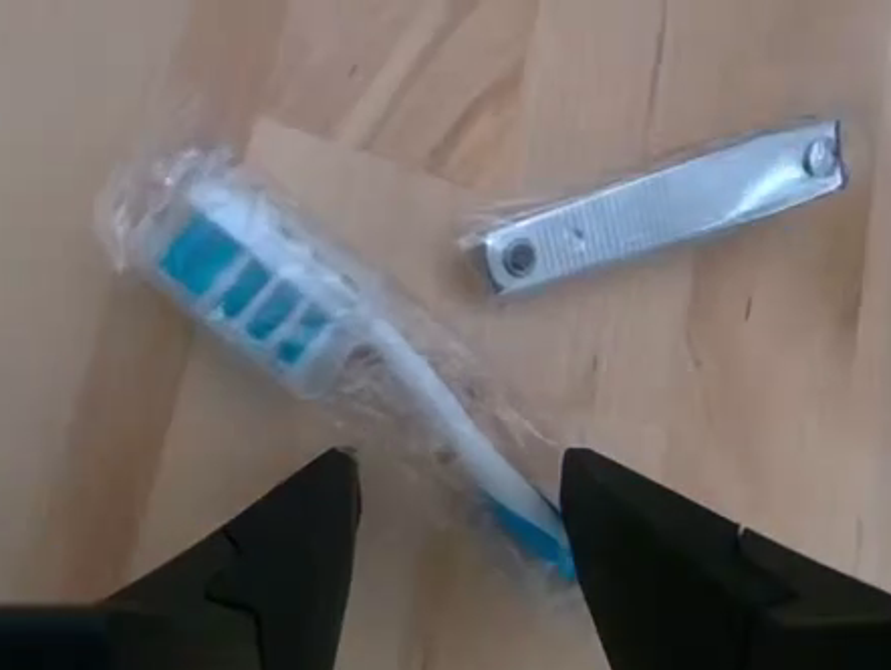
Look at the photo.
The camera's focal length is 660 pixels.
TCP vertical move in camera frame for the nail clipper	Up
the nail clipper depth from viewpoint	12.0 centimeters
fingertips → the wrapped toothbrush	3.2 centimeters
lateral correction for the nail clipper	Right
